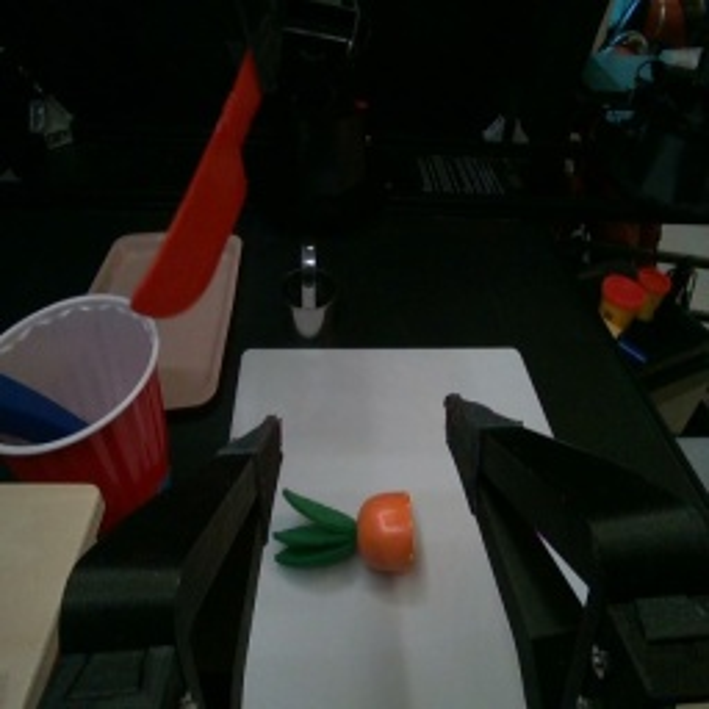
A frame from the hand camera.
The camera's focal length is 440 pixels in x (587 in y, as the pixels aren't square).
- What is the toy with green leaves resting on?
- A white board
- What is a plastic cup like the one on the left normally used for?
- Holding drinks
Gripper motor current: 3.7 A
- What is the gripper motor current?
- 3.7 A
- How far back from the lens is the orange toy vegetable at pixel (386, 530) in cm? A rough figure will do. Answer in a sentence.
- By my estimate, the orange toy vegetable at pixel (386, 530) is 28 cm from the camera.
- So how far away from us is the point at (278, 657) in this picture in cm? A rough figure will do. Answer in a sentence.
- Measured from the camera, the point at (278, 657) is 26 cm away.
- Is the white board at pixel (419, 389) more in the foreground than the point at (436, 228)?
- yep
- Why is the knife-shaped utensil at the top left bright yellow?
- It isn't yellow; it's red.
